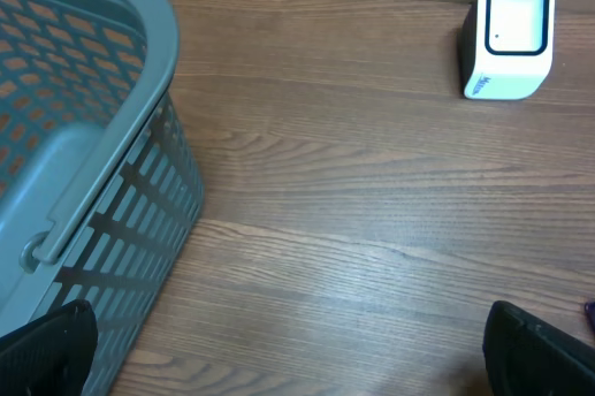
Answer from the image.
Operator: Ignoring left-right and up-down, how far ahead of the fingers along the tool axis is the grey basket seen at (8, 61)?
A) 18.9 centimeters
B) 10.8 centimeters
C) 57.8 centimeters
D) 33.0 centimeters
Robot: D
Operator: Side offset from my fingertips to the grey basket seen at (8, 61)?
A) left by 28.5 centimeters
B) right by 28.5 centimeters
Robot: A
